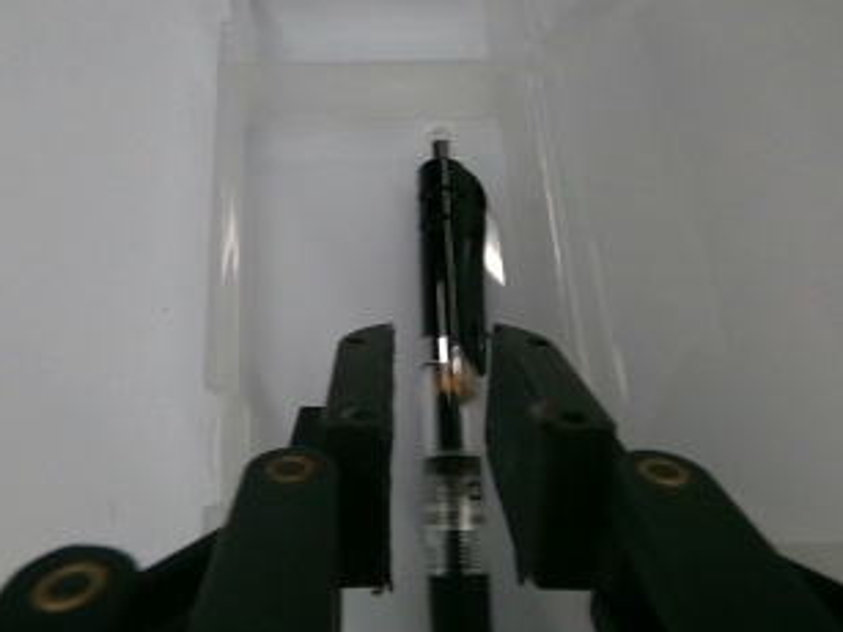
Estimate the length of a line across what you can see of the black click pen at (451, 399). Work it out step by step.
Real span ≈ 1.1 cm
Opposite edges: (423, 400), (475, 399)
Span in the image = √((475 - 423)² + (400 - 399)²) = 52 px
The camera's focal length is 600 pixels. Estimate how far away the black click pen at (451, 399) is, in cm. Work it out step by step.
Depth = focal length × real span / span in the image = 600 × 1.1 / 52 = 12.7 cm
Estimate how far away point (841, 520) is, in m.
0.128
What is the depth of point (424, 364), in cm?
12.7
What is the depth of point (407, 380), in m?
0.133
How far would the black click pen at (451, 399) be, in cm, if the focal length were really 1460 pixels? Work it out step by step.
Depth = focal length × real span / span in the image = 1460 × 1.1 / 52 = 30.9 cm
